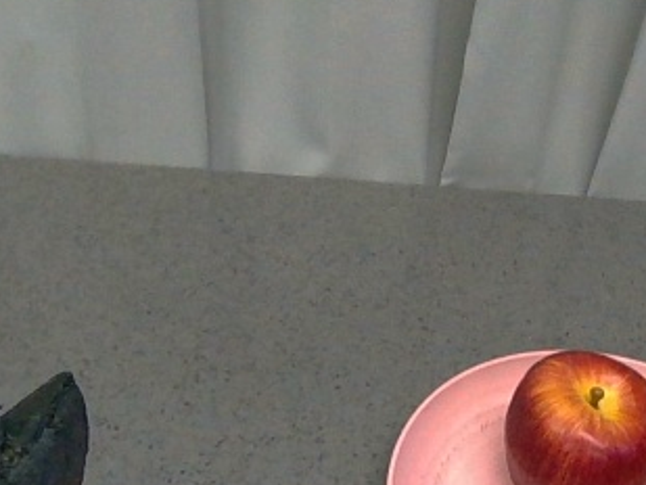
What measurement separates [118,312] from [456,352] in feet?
0.73

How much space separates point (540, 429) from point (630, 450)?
1.61 inches

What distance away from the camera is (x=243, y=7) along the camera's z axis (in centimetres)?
64.4

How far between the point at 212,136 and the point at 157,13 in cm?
11.2

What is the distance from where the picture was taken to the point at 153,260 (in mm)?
608

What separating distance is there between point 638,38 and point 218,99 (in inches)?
13.19

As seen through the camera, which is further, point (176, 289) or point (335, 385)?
point (176, 289)

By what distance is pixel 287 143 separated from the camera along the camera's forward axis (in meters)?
0.71

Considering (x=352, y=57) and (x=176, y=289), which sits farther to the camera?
(x=352, y=57)

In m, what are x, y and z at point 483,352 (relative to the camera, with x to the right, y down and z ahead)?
(0.104, 0.071, 0.536)

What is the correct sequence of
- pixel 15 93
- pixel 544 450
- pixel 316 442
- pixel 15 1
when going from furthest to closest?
1. pixel 15 93
2. pixel 15 1
3. pixel 316 442
4. pixel 544 450

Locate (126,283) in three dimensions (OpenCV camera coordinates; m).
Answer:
(-0.136, 0.028, 0.583)

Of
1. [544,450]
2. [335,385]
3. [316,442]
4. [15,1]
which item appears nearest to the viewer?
[544,450]

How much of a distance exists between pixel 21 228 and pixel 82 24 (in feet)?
0.55

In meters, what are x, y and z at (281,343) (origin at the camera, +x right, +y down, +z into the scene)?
(-0.026, 0.065, 0.535)

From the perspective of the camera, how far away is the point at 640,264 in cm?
63.2

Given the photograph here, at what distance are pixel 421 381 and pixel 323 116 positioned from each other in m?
0.27

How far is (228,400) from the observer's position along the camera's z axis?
49.0 cm

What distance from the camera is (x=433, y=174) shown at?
713 millimetres

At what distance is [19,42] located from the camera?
67.3 cm

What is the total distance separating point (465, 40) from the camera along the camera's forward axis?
64.9cm

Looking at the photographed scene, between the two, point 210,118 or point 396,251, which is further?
point 210,118

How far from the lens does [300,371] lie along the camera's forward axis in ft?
1.69
